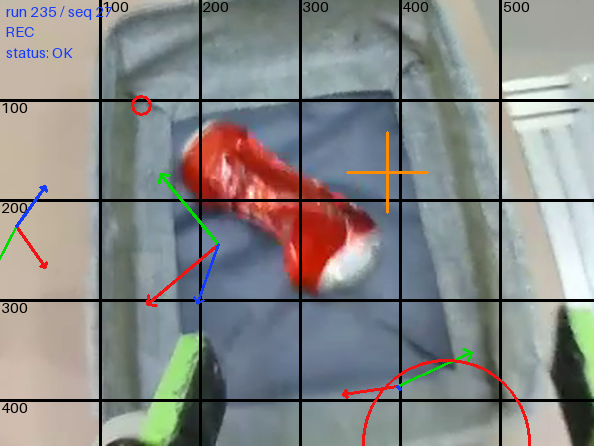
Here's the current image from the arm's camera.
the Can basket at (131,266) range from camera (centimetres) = 36
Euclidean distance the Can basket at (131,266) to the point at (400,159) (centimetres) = 19
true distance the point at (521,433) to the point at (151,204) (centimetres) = 28
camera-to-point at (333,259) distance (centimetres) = 33
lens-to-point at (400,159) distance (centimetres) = 40
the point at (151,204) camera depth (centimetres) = 39
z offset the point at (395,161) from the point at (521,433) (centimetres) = 5
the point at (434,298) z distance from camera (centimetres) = 36
